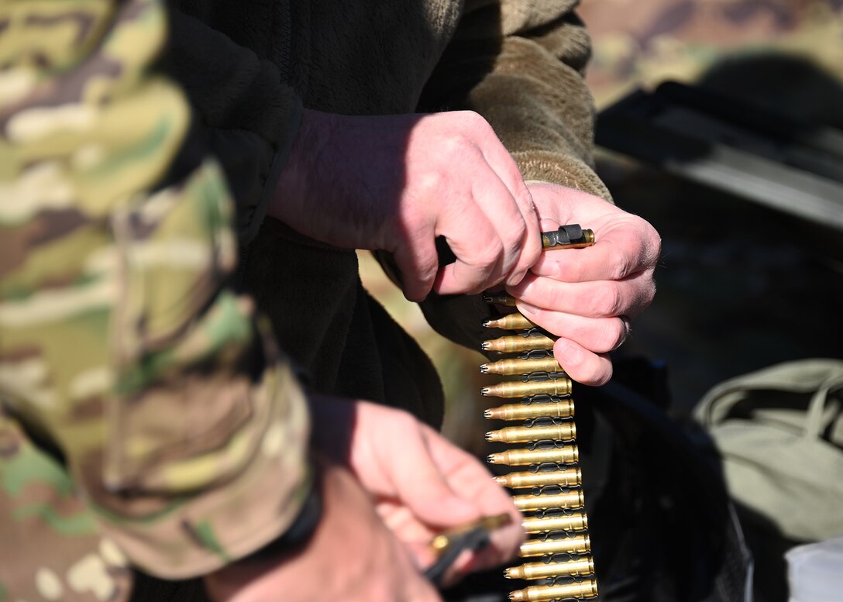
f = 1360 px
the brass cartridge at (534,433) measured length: 5 cm
